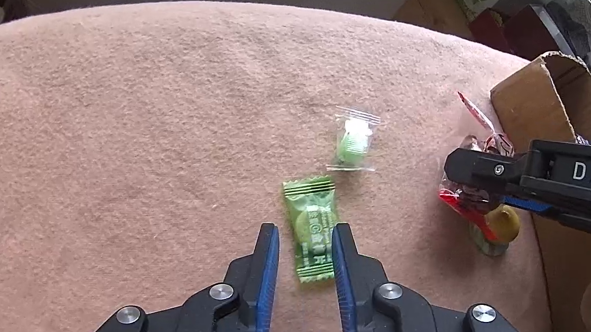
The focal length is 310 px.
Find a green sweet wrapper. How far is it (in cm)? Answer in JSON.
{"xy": [311, 236], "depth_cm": 13.3}
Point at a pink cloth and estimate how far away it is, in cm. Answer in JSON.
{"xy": [135, 131], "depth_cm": 12.9}
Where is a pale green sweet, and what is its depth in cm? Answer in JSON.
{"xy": [352, 141], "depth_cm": 15.0}
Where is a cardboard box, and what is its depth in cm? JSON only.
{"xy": [537, 101], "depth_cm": 17.8}
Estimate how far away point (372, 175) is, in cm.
16.2
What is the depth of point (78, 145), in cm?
11.7
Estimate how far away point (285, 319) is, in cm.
12.4
